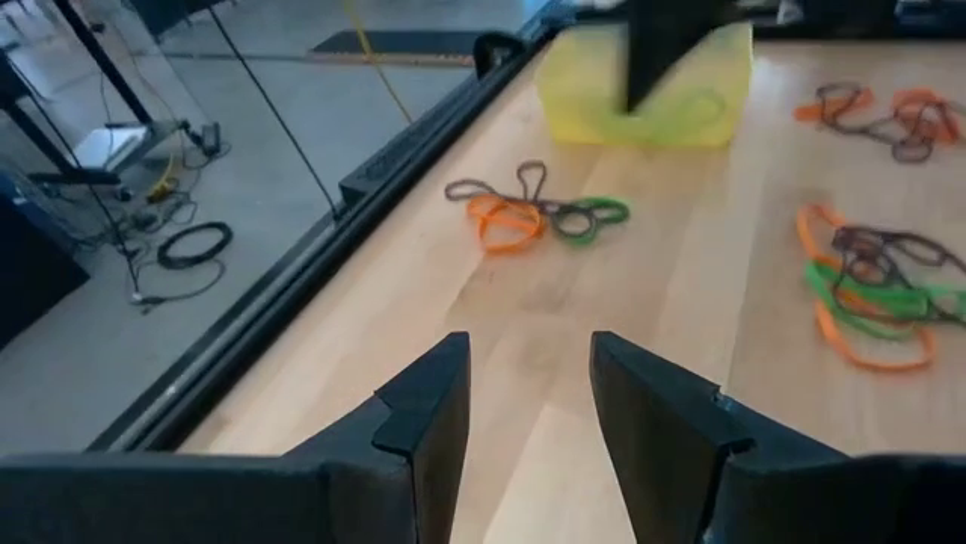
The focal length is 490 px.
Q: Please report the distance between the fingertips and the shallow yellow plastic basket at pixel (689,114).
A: 39.2 cm
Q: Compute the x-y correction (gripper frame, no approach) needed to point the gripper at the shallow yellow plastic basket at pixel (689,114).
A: right 16.5 cm; up 4.4 cm
